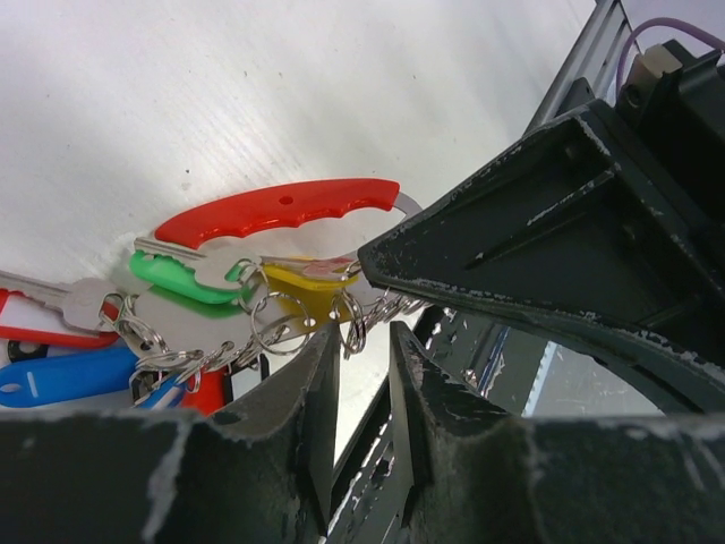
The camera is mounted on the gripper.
[request] Which is closer, the yellow-tagged silver key located at column 304, row 285 or the green-tagged silver key located at column 171, row 278, to the gripper fingertips?
[reply] The yellow-tagged silver key
